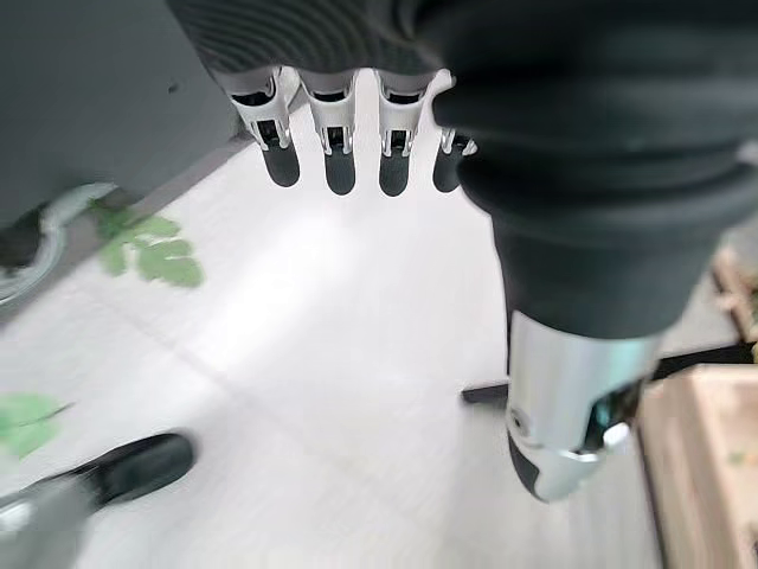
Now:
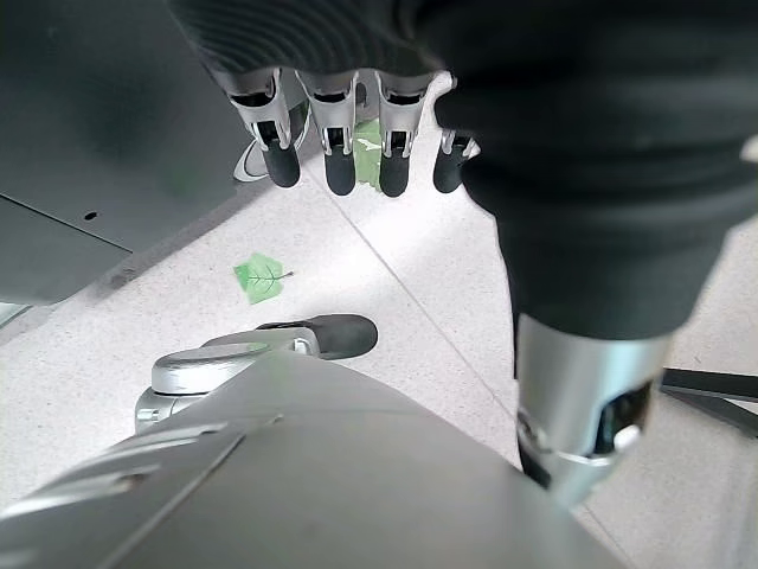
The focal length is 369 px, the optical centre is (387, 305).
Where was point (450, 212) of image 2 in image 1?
[260, 297]
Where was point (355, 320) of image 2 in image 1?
[162, 441]
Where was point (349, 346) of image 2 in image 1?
[159, 475]
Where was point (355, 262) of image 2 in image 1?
[154, 373]
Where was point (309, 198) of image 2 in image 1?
[80, 311]
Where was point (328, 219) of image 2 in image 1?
[109, 330]
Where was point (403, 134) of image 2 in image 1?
on the gripper
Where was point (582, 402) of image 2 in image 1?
on the gripper
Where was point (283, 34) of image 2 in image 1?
on the gripper
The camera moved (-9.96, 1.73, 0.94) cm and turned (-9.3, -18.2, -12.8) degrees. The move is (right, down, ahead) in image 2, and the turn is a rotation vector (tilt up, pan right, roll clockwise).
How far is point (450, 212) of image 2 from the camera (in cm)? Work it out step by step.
Match in image 1: (260, 297)
Lens distortion: small
Corrected for the turn = (260, 297) rotated by (9.3, 18.2, 12.8) degrees = (391, 224)
Disparity in x = 391 - 450 = -59 px
Pixels from centre = 391 - 387 = 4 px
Depth = (focal length * move right - pixels from centre * move ahead) / disparity = (369 * (-9.96) - 4 * 0.94) / (-59) = (-3675.24 - 3.76) / (-59) = -3679 / (-59) = 62.4 cm
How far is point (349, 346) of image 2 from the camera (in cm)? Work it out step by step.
Match in image 1: (159, 475)
Lens distortion: small
Corrected for the turn = (159, 475) rotated by (9.3, 18.2, 12.8) degrees = (285, 357)
Disparity in x = 285 - 349 = -64 px
Pixels from centre = 285 - 387 = -102 px
Depth = (focal length * move right - pixels from centre * move ahead) / disparity = (369 * (-9.96) - (-102) * 0.94) / (-64) = (-3675.24 - (-95.88)) / (-64) = -3579.36 / (-64) = 55.9 cm
